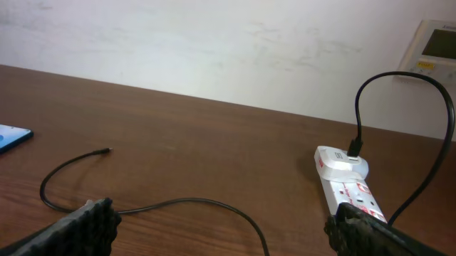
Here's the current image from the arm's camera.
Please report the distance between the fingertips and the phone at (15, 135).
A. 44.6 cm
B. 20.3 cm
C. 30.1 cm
A.
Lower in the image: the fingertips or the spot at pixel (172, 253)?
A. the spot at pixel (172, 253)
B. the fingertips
A.
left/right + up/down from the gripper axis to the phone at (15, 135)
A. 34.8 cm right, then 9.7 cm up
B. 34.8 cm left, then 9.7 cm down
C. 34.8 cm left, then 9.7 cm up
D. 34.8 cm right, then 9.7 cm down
B.
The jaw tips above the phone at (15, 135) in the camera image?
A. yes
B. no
B.
